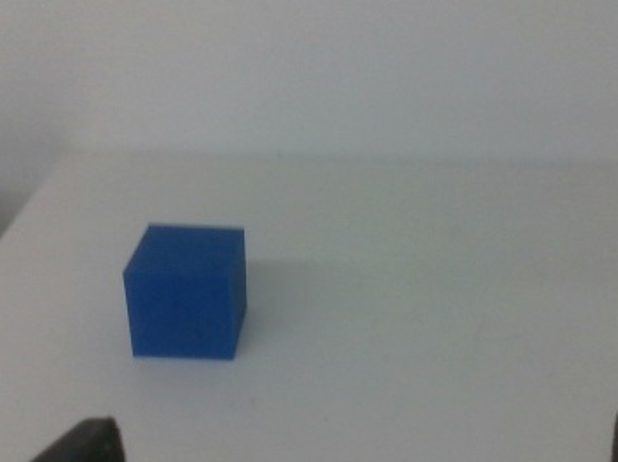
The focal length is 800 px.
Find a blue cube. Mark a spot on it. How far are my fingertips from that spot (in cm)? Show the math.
Where the fingertips would meet: pixel (384, 458), depth: about 11.9 cm
Blue cube: pixel (186, 291), depth: about 38.9 cm
Ahead = object depth - fingertip depth = 38.9 - 11.9 = 27.0 cm
Right of the fingertips: about -8.7 cm
Down from the fingertips: about -1.6 cm
Total distance = sqrt(ahead^2 + right^2 + down^2) = sqrt(27.0^2 + (-8.7)^2 + (-1.6)^2) = 28.4 cm
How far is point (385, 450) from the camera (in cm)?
36.2
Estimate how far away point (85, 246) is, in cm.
52.3
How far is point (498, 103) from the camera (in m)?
0.628
